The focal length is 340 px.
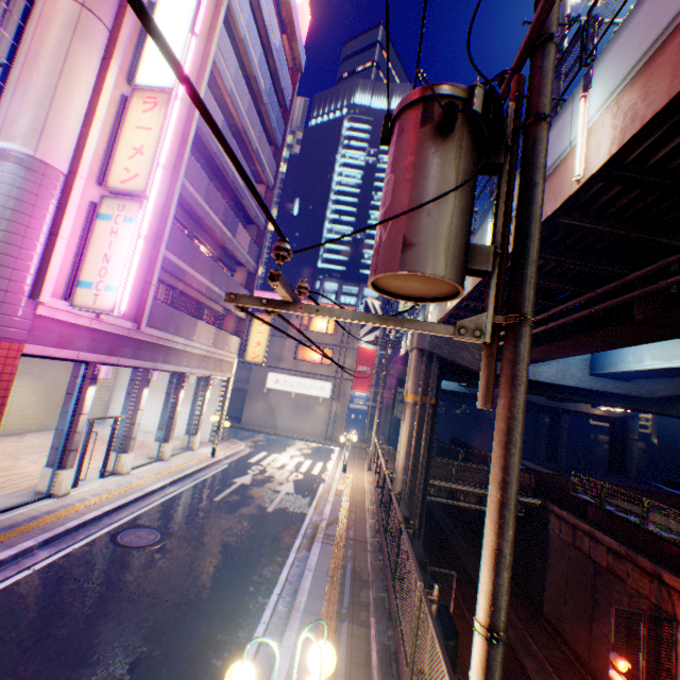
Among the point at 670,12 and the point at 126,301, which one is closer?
the point at 670,12

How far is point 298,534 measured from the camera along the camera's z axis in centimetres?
1114

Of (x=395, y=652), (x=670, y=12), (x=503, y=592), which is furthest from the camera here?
(x=395, y=652)

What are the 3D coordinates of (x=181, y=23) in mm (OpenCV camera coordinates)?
(-4957, -9863, 10609)

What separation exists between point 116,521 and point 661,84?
15301mm

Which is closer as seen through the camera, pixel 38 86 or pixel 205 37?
pixel 38 86

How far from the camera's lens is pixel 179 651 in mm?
5867

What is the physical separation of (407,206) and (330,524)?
11961 mm

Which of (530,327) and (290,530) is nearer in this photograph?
(530,327)

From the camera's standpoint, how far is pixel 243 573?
850 cm

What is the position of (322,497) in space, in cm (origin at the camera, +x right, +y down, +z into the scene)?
(-79, 707, 1524)

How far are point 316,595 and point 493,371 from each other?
7.62m

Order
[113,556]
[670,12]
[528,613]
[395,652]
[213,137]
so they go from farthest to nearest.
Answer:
[528,613], [213,137], [113,556], [395,652], [670,12]

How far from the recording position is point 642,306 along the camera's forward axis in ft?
29.8

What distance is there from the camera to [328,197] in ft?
215

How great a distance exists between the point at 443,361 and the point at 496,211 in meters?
19.1

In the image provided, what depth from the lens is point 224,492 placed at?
1389 centimetres

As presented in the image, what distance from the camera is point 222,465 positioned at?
17688 mm

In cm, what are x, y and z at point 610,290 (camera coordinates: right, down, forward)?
(829, -151, 1042)

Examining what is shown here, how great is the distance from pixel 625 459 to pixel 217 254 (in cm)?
5287

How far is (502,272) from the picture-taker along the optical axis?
2.97 meters

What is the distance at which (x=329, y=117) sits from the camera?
224 ft

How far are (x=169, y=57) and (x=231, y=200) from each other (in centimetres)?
2233
